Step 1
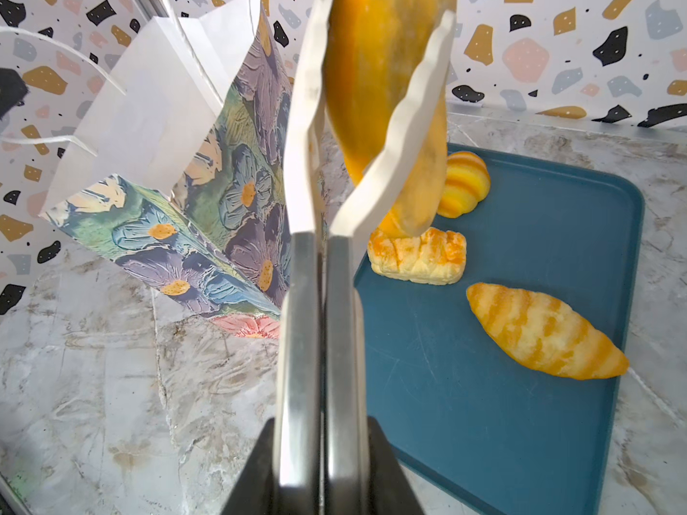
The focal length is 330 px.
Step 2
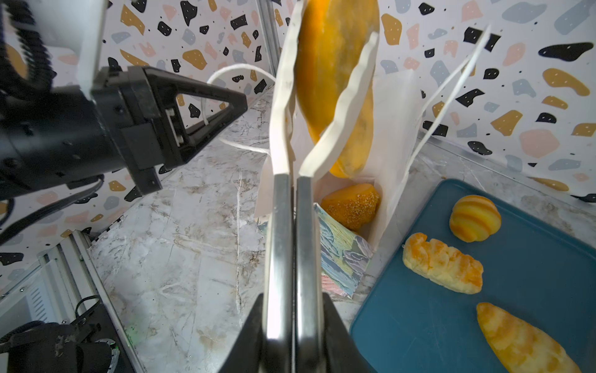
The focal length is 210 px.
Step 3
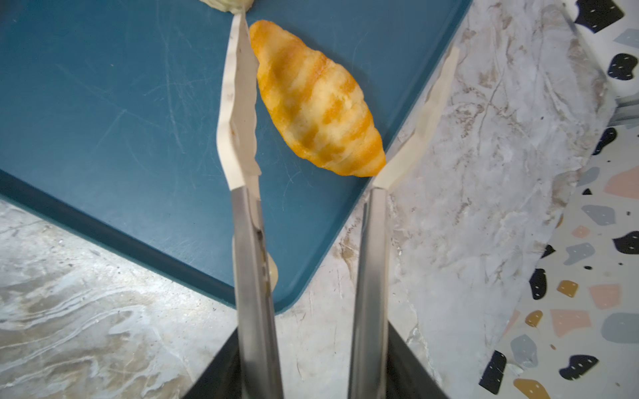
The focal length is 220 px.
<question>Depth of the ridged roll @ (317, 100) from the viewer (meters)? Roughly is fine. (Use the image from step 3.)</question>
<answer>The camera is 0.15 meters from the ridged roll @ (317, 100).</answer>
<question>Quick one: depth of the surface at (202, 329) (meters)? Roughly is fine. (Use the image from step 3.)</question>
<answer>0.19 meters, roughly.</answer>
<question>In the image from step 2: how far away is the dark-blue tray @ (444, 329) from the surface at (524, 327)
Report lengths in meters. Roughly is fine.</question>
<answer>Estimated: 0.09 meters.</answer>
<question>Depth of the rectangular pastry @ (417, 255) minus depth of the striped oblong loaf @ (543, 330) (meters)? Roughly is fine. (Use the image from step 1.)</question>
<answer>Something like 0.06 meters.</answer>
